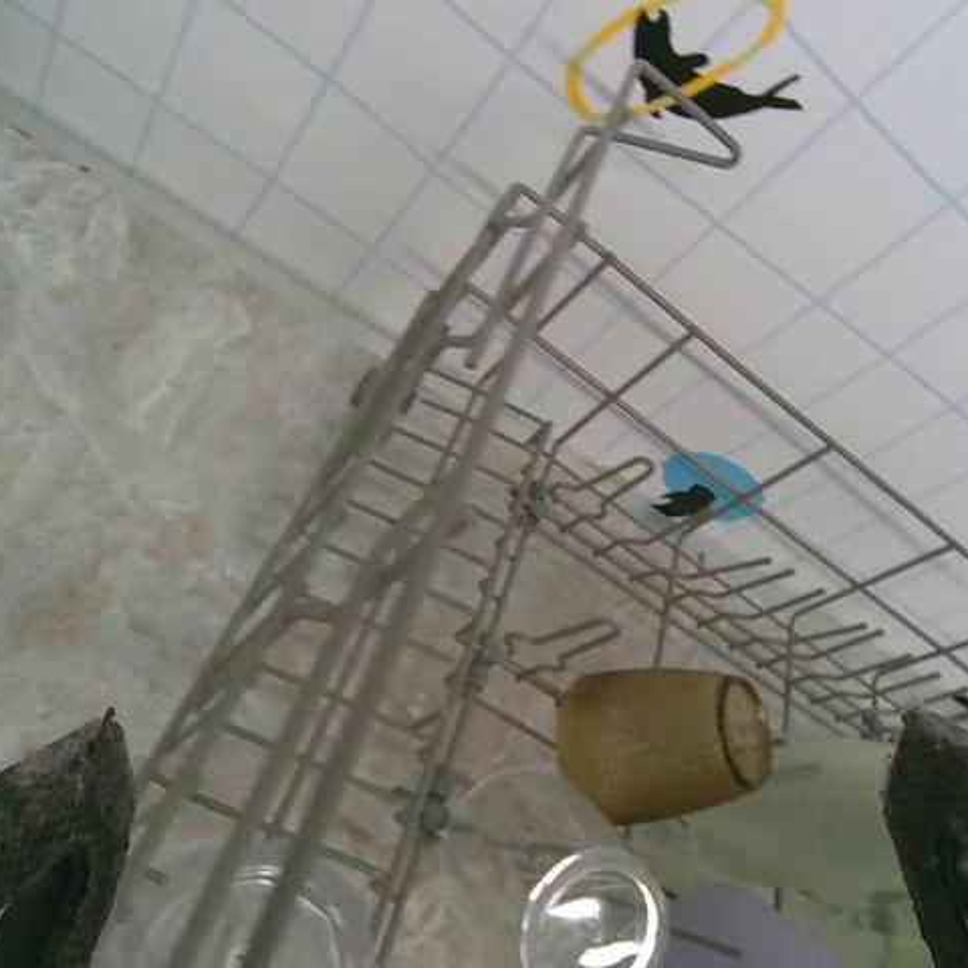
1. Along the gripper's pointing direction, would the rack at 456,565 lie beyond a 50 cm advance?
no
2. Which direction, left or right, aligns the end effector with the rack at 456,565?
left
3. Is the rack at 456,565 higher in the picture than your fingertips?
yes
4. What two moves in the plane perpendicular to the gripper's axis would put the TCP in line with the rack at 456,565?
left 2.9 cm, then down 18.0 cm
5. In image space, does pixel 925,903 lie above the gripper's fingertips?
no
